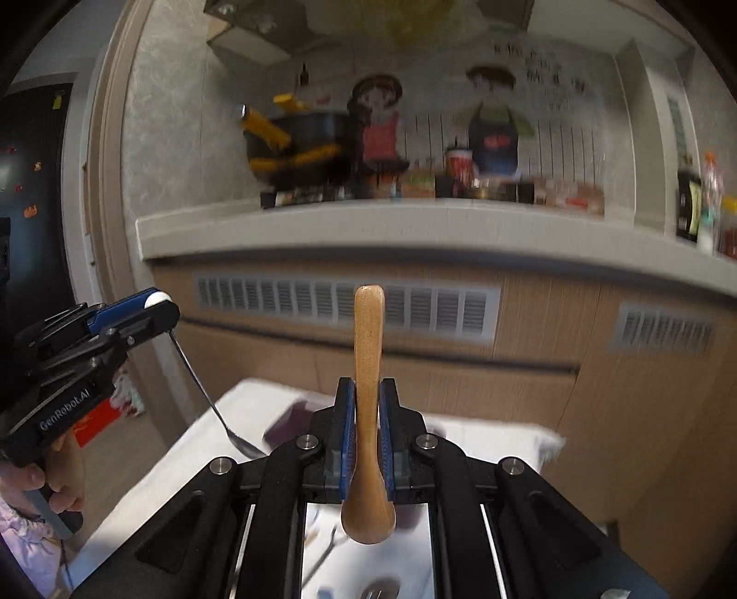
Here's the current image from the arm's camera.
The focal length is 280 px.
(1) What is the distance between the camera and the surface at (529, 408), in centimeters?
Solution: 38.7
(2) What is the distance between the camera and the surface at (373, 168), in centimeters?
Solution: 87.1
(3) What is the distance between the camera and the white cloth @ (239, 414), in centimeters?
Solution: 45.1
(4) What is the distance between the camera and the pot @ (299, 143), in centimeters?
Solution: 51.5
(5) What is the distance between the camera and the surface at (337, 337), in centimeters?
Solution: 45.7
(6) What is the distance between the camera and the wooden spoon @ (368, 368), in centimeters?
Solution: 11.1
